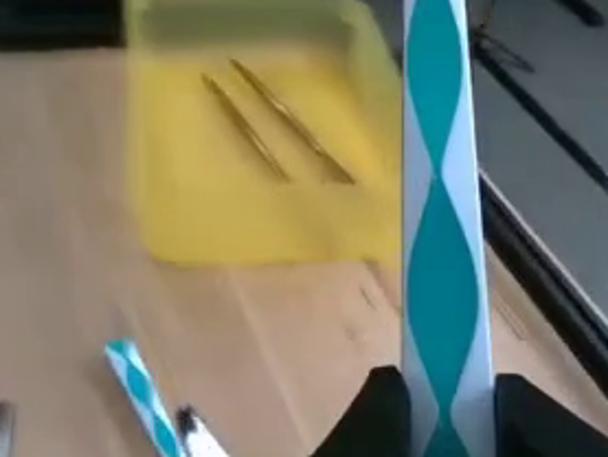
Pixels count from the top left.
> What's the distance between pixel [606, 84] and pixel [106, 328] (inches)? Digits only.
102.1
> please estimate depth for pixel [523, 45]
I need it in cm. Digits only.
273.9
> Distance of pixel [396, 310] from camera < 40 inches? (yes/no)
Yes
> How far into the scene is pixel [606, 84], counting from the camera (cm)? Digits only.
259.2
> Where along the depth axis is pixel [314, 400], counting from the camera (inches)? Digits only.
14.9
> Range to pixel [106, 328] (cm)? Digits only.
40.1
